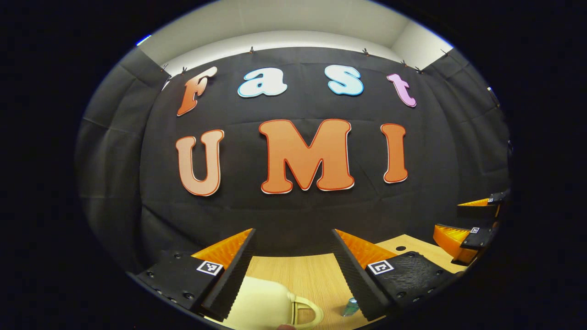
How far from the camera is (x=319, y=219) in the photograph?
42.7 centimetres

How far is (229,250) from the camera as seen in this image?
95 millimetres

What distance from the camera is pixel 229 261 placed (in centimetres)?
7.9
